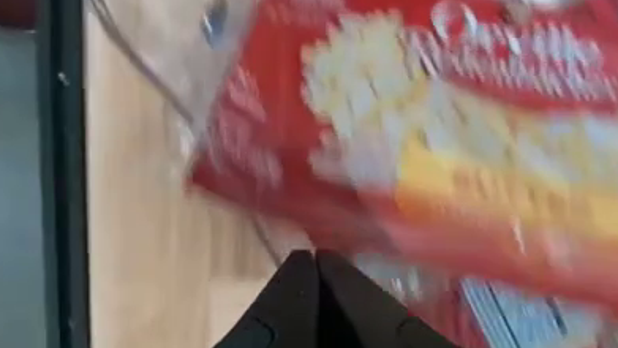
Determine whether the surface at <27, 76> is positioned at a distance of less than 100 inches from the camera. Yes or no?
Yes
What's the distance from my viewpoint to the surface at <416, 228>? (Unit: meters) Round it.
0.17
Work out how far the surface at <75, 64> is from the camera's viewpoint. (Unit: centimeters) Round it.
21
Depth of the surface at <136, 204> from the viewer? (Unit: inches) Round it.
9
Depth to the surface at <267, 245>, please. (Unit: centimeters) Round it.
22
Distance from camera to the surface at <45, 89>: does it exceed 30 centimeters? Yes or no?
No
